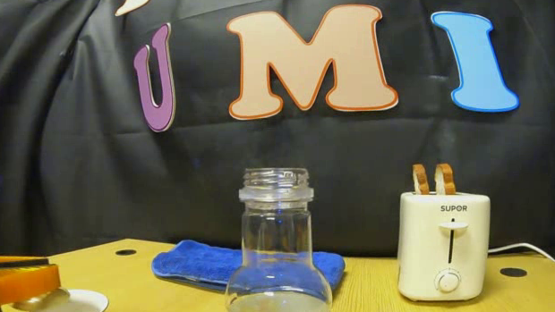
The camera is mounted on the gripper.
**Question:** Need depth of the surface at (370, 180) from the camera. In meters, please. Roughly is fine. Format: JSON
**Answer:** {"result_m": 0.56}

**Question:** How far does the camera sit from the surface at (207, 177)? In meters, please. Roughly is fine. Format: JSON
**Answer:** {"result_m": 0.69}

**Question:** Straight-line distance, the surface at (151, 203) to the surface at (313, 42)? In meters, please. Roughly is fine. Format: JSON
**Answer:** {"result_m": 0.64}

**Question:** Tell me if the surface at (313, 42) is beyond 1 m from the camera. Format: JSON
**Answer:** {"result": false}

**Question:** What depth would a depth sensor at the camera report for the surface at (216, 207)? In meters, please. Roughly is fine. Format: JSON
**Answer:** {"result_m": 0.68}

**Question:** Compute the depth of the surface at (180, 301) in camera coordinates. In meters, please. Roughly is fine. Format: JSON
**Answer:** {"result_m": 0.35}

